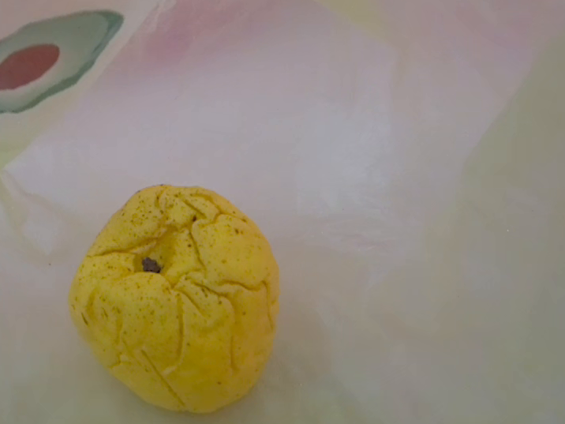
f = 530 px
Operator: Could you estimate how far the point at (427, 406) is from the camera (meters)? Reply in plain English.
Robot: Seen from the camera, the point at (427, 406) lies at a depth of 0.212m.
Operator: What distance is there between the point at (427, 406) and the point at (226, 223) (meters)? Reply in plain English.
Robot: The point at (427, 406) and the point at (226, 223) are 0.096m apart.
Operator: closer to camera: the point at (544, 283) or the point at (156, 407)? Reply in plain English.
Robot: Of the point at (544, 283) and the point at (156, 407), the camera is closer to the point at (156, 407).
